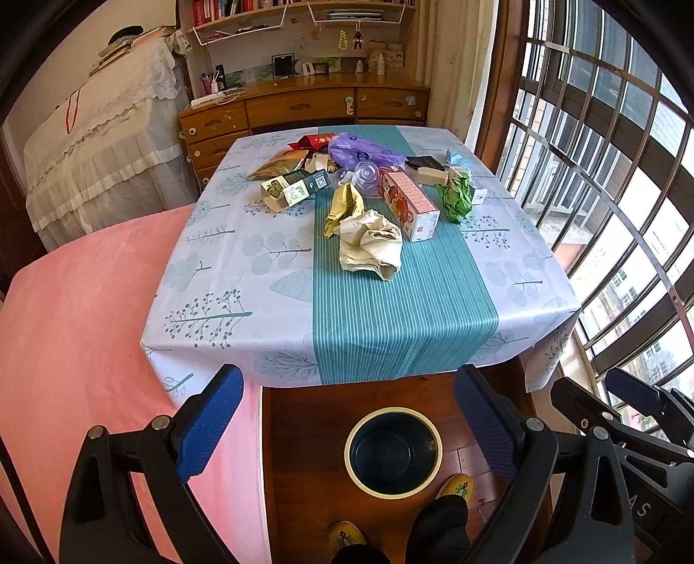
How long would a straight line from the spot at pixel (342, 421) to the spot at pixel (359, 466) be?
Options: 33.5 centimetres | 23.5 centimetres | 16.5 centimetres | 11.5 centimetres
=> 16.5 centimetres
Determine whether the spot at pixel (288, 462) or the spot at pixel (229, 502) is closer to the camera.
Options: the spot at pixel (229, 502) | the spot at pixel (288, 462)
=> the spot at pixel (229, 502)
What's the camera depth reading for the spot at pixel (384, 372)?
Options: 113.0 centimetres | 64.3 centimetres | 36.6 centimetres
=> 36.6 centimetres
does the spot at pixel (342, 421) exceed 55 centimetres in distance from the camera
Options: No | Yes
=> Yes
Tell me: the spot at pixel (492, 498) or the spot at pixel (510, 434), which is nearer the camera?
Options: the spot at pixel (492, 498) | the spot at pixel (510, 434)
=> the spot at pixel (510, 434)
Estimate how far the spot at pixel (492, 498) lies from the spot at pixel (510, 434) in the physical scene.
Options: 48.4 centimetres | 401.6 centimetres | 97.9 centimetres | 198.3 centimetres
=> 97.9 centimetres
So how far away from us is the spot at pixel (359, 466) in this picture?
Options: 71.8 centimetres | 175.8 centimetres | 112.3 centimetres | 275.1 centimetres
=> 71.8 centimetres
